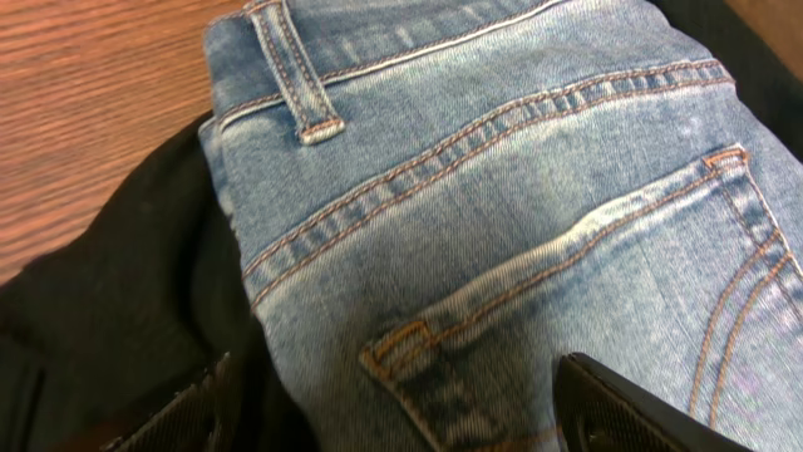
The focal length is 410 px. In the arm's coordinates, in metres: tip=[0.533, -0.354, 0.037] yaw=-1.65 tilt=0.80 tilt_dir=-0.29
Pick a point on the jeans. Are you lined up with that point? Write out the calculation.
Jeans: at (508, 186)
Spot straight below the gripper: (391, 373)
Offset right in the picture ≈ 0.032 m
Offset up in the picture ≈ 0.052 m
Picture right, in the arm's axes = (cos(yaw), sin(yaw)) = (cos(-1.65), sin(-1.65)) = (-0.079, -0.997)
Picture up, in the arm's axes = (-sin(yaw), cos(yaw)) = (0.997, -0.079)
Move = offset right × picture right + offset up × picture up = 0.032 × (-0.079, -0.997) + 0.052 × (0.997, -0.079) = (0.049, -0.036) m
New position = tip + move = (0.533, -0.354) + (0.049, -0.036) = (0.582, -0.390) m
Length of the move = √(0.049² + (-0.036)²) = 0.061 m
Lined up (within 0.02 m)? 0.061 ≥ 0.02, so no
